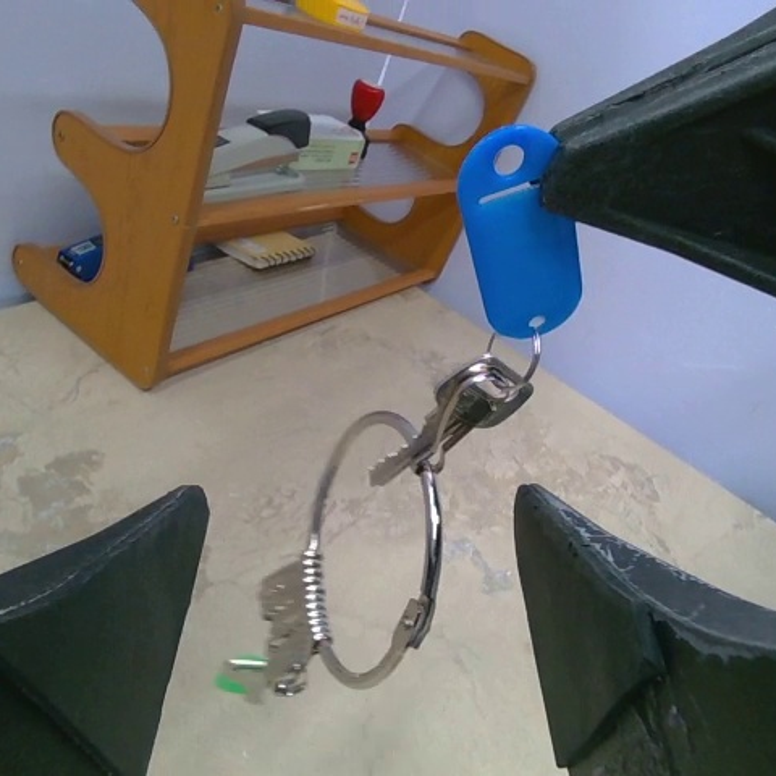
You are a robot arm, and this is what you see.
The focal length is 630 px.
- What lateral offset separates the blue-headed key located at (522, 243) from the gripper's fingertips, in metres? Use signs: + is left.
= -0.035
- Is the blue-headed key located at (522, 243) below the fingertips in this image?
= no
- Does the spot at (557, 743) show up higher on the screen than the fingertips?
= no
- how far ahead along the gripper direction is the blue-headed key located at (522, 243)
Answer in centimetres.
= 2.6
